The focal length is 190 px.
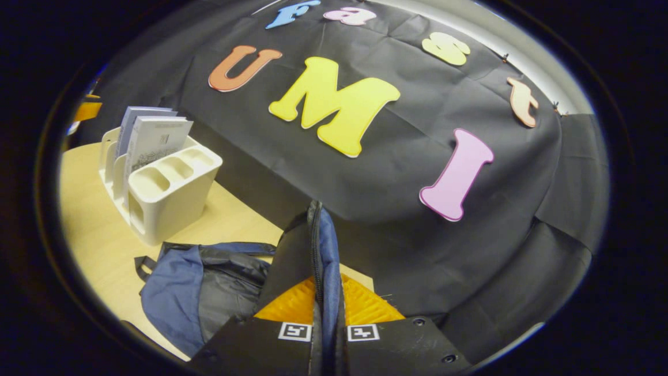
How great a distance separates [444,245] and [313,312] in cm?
56.2

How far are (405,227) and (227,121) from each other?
0.745 meters

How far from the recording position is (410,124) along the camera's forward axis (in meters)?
0.511

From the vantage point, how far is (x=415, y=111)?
0.507 meters

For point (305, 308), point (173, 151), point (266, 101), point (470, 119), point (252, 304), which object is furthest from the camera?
point (266, 101)

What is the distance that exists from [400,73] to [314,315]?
28.28 inches

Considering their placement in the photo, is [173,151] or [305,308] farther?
[173,151]

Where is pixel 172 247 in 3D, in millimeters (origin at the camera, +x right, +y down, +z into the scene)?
(-320, 122, 253)

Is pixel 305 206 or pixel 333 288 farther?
pixel 305 206

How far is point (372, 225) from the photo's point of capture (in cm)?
54.5

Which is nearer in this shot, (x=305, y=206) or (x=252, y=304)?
(x=252, y=304)

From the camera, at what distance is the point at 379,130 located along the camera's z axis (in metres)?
0.527

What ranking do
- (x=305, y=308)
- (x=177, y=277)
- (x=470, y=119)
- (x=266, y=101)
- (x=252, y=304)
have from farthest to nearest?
(x=266, y=101) > (x=470, y=119) > (x=252, y=304) > (x=177, y=277) > (x=305, y=308)

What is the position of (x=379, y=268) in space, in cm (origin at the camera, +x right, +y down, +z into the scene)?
(15.7, 30.3, 57.5)

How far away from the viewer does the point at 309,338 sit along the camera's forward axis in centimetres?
5.1

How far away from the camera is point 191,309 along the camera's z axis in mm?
173

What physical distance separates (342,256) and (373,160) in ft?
1.202

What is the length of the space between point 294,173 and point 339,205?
175 mm

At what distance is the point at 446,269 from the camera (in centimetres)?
49.1

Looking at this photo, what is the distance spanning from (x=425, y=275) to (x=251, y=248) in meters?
0.550

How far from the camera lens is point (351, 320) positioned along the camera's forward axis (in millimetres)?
70

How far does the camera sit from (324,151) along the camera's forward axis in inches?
21.94

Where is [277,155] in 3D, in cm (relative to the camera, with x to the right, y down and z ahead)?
(-17.7, -11.8, 57.7)
